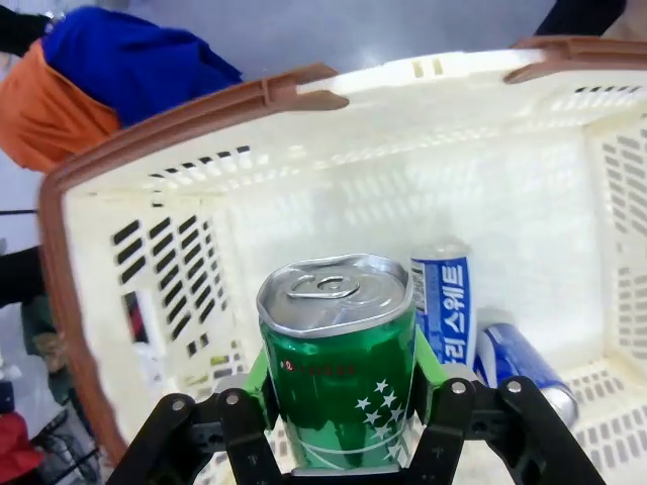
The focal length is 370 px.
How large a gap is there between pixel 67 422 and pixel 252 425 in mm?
2344

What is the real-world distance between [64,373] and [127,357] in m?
1.33

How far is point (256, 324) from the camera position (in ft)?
1.14

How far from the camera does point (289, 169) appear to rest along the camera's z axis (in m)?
0.29

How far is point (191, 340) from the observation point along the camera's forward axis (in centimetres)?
25.1

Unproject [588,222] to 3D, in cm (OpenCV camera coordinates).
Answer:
(24.7, -2.4, 28.0)

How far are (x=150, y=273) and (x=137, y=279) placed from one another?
13 millimetres

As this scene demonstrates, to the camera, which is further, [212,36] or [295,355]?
[212,36]

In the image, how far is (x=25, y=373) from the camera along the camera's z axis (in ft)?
3.60

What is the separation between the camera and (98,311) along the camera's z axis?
0.550ft

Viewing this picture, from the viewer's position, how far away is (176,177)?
0.21 meters

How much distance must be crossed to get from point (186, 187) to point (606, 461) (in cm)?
35.9

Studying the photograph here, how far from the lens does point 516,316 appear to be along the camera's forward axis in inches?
11.94

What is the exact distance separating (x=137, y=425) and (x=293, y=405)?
0.13 m

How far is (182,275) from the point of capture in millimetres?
257

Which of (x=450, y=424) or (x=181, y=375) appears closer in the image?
(x=450, y=424)

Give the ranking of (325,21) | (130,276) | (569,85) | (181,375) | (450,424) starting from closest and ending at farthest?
1. (450,424)
2. (569,85)
3. (130,276)
4. (181,375)
5. (325,21)

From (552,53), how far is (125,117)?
0.84m

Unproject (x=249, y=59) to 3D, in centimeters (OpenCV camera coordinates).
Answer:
(-24.3, -61.1, 105.9)

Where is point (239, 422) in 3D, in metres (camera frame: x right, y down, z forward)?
(-0.024, 0.048, 0.091)

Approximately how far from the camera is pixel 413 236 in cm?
31.3

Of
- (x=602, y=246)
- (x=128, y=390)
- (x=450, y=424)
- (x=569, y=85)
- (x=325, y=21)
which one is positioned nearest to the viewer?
(x=450, y=424)

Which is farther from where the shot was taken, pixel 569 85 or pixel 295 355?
pixel 569 85
